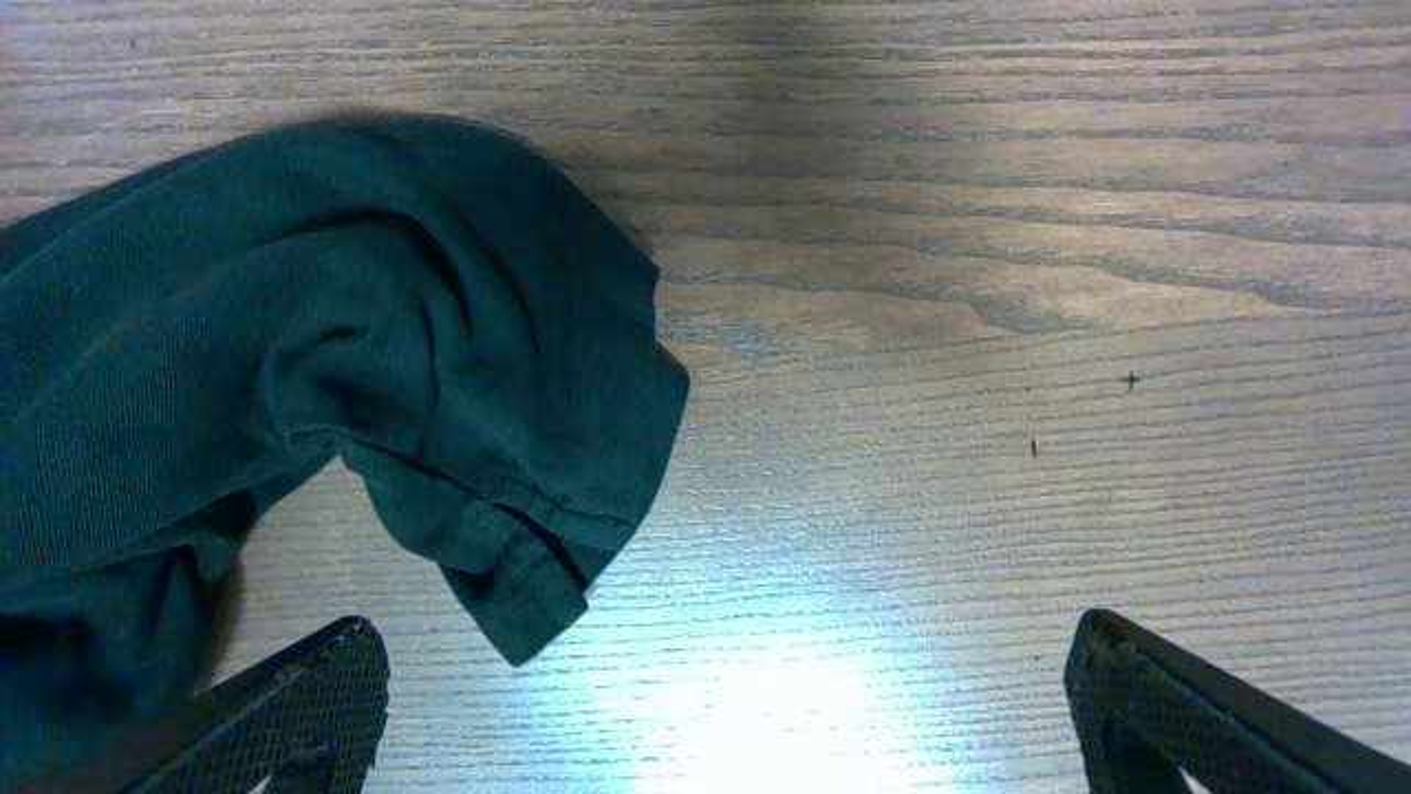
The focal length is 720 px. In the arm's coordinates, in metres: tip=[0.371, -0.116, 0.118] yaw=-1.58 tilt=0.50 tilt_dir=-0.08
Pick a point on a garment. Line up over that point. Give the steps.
Garment: pixel (356, 290)
Spot straight below the gripper: (689, 525)
Offset right in the picture: about -0.090 m
Offset up in the picture: about 0.065 m
Picture right, in the arm's axes = (cos(yaw), sin(yaw)) = (cos(-1.58), sin(-1.58)) = (-0.009, -1.000)
Picture up, in the arm's axes = (-sin(yaw), cos(yaw)) = (1.000, -0.009)
Move = offset right * picture right + offset up * picture up = -0.090 * (-0.009, -1.000) + 0.065 * (1.000, -0.009) = (0.066, 0.089) m
New position = tip + move = (0.371, -0.116) + (0.066, 0.089) = (0.437, -0.027) m
Distance to move = sqrt(0.066^2 + 0.089^2) = 0.111 m
Lined up to begin with (within 0.02 m)? 0.111 >= 0.02, so no
